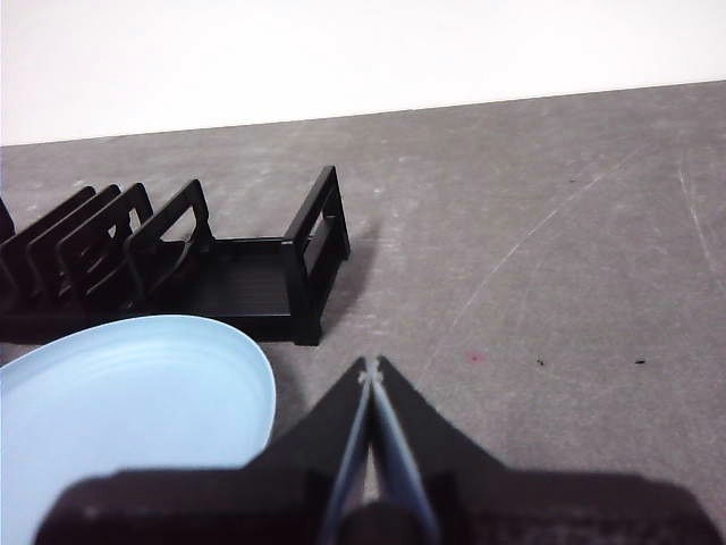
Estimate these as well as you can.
Tell me how far into the scene pixel <509, 337> sits, measured from the camera. Measure in cm.
about 31.9 centimetres
Tell me how far into the scene pixel <199, 459> sits, measured from the camera. Measure in cm.
about 27.1 centimetres
Tell me how far into the scene pixel <319, 144> sits, measured from the camera. Measure in cm.
about 68.1 centimetres
Tell me how far into the scene pixel <219, 132> sits, measured from the camera. Measure in cm.
about 79.0 centimetres
Tell me how far into the scene pixel <2, 388> sits, measured from the camera. Measure in cm.
about 31.0 centimetres
Tell me how far into the scene pixel <47, 420> sits, measured from the camera. Measure in cm.
about 31.1 centimetres
Where along the depth axis is pixel <275, 370>, counting from the camera in cm?
about 32.5 centimetres
